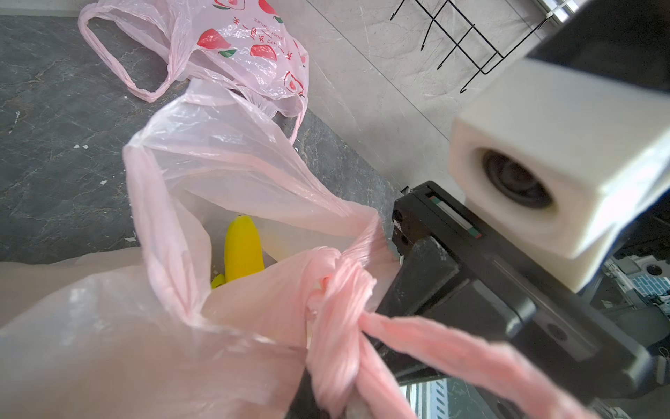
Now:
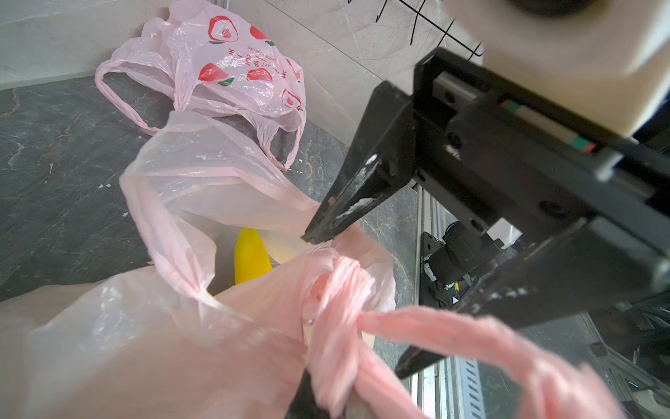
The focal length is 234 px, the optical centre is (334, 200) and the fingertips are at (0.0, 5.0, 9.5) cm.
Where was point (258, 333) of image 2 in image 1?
[256, 344]
